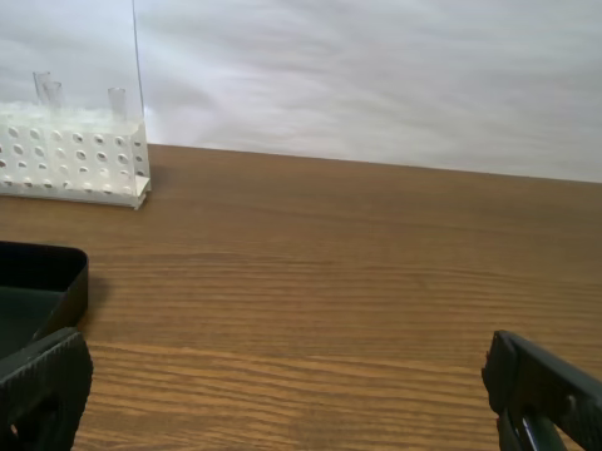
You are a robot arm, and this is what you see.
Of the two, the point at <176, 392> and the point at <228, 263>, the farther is the point at <228, 263>.
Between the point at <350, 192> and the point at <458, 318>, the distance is two hundred thirty-two millimetres.
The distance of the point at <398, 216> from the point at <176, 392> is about three hundred thirty-two millimetres.
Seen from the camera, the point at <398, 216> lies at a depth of five hundred two millimetres.
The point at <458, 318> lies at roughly three hundred fifty-nine millimetres from the camera.
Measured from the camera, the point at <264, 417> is two hundred sixty millimetres away.
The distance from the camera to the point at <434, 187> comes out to five hundred eighty-one millimetres.
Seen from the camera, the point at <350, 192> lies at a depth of five hundred forty millimetres.
